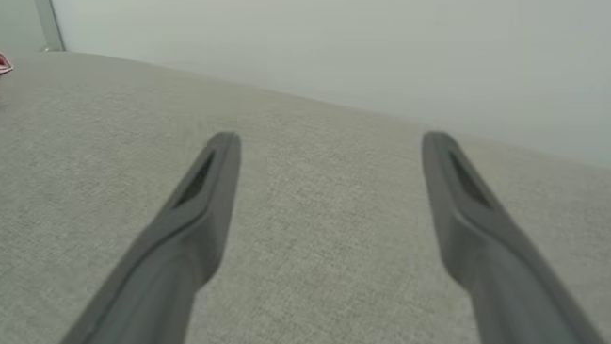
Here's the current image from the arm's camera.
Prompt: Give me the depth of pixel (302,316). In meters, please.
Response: 0.223 m, roughly.

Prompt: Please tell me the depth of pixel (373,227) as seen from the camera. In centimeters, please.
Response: Maybe 27.2 cm.

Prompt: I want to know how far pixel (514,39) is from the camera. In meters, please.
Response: Roughly 0.488 m.

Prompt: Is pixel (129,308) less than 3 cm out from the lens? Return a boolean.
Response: false

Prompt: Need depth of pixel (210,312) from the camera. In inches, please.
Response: 8.9 in, roughly.

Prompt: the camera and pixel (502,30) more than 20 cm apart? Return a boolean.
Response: true

